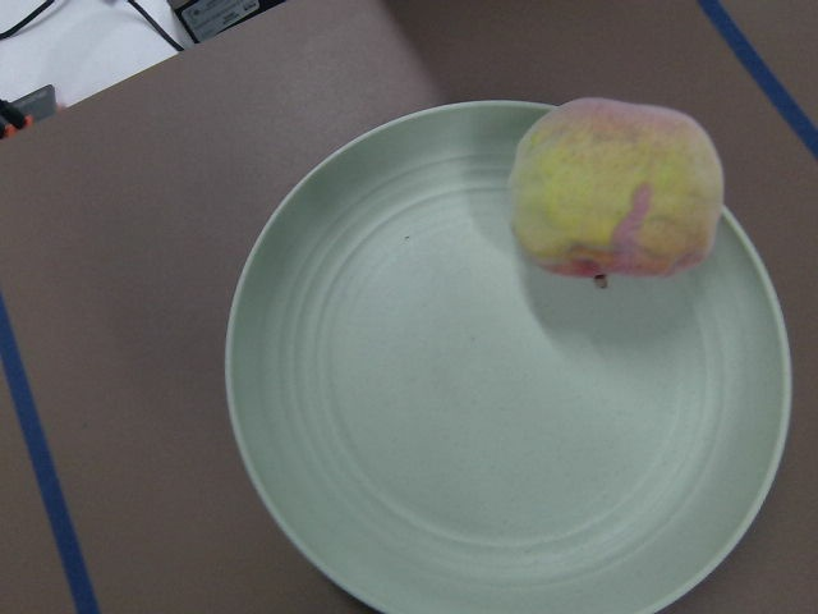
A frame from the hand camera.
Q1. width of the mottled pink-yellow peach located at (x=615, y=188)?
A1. 7.5 centimetres

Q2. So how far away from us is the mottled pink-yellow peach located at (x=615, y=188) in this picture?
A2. 20.7 centimetres

